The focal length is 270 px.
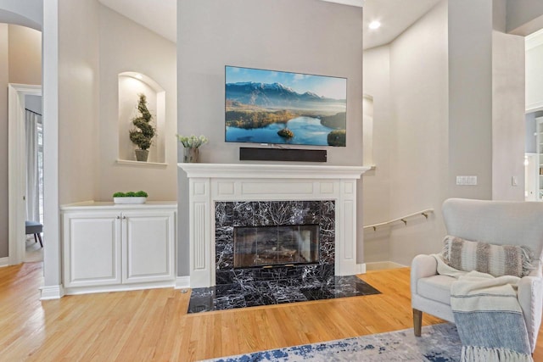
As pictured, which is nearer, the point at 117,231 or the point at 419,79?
the point at 117,231

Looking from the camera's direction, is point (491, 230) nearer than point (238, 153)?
Yes

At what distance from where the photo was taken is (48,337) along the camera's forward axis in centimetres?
205

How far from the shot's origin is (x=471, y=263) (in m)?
2.04

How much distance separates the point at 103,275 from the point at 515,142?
480cm

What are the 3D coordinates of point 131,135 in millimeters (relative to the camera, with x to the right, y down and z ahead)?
(-2060, -676, 3947)

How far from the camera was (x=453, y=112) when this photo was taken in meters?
3.32

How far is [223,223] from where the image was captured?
313cm

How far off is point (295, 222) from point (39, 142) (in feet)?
18.4

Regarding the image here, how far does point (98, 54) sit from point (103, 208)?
2.23 meters

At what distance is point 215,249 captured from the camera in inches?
122

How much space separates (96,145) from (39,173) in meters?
2.72

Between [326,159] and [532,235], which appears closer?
[532,235]

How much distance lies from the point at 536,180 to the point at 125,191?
26.3 feet

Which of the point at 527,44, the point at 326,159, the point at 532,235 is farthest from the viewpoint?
the point at 527,44

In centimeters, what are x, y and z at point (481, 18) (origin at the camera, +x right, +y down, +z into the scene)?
(240, -186, 305)

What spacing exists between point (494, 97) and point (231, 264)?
352cm

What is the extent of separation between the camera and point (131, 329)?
218cm

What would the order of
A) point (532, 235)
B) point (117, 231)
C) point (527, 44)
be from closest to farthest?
point (532, 235) → point (117, 231) → point (527, 44)

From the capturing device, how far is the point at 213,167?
2.96 meters

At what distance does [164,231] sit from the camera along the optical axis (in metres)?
3.04

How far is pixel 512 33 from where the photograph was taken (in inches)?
119

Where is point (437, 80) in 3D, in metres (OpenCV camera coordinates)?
(2.31, -1.41, 3.73)
